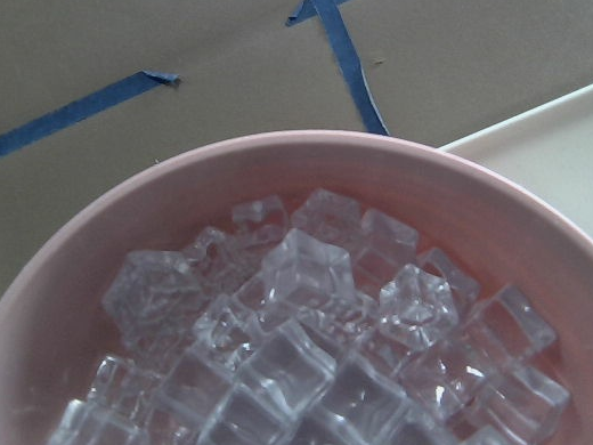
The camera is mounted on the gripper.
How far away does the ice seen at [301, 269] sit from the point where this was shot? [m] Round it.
The depth is 0.18 m.
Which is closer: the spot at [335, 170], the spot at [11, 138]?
Closer: the spot at [335, 170]
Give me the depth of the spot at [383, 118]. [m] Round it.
Depth: 0.24 m.
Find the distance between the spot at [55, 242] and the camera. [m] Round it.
Close to 0.14 m.
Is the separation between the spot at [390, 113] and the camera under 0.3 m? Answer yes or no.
yes
